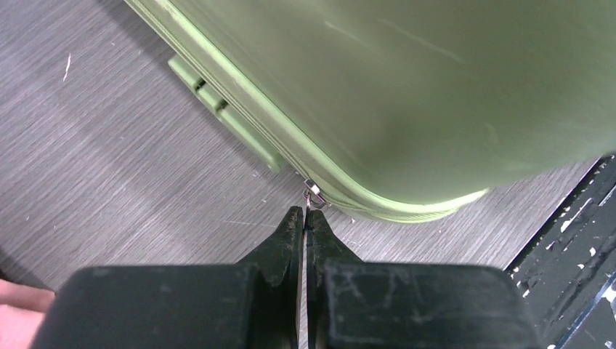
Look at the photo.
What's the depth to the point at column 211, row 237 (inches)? Estimated at 9.7 in.
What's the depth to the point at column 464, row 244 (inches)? Estimated at 9.9 in.
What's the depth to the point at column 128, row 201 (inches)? Estimated at 9.7 in.
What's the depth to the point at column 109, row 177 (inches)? Estimated at 9.8 in.
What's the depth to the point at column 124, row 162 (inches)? Estimated at 9.9 in.
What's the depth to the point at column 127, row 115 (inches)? Estimated at 10.2 in.
